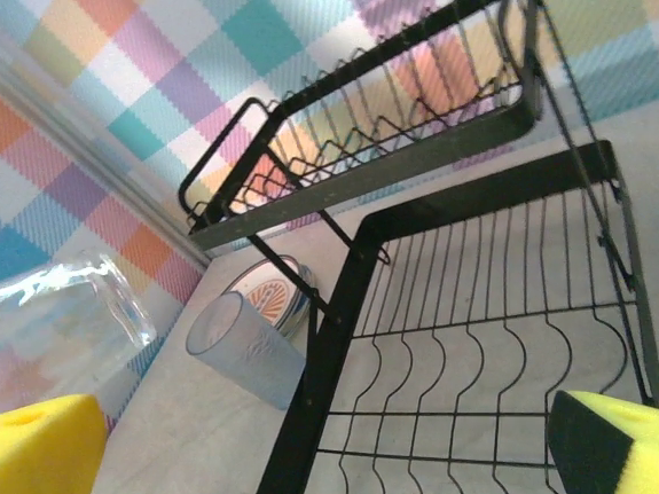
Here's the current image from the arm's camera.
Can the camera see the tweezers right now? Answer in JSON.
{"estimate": false}
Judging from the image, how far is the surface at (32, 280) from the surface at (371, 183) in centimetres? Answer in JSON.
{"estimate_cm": 18.5}
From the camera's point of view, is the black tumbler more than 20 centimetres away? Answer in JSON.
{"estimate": null}
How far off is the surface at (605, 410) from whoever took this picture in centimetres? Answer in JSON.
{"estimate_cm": 8.0}
